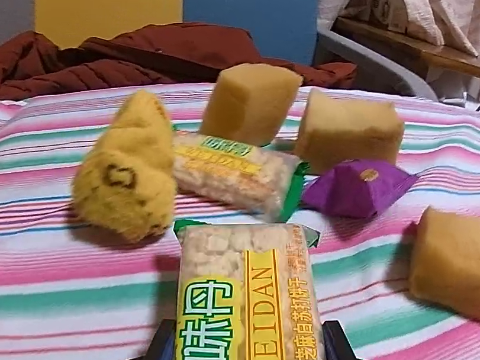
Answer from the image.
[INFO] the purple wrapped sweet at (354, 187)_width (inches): 1.4
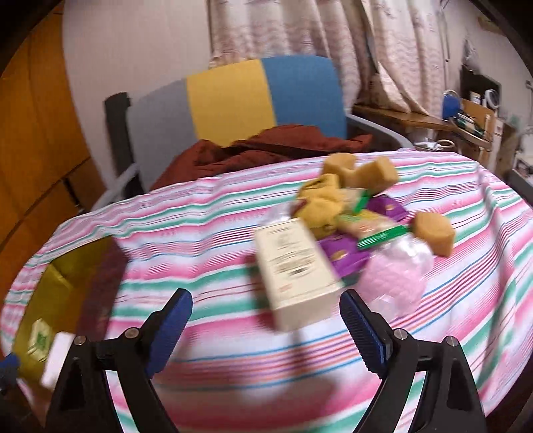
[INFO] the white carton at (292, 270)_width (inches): 2.2
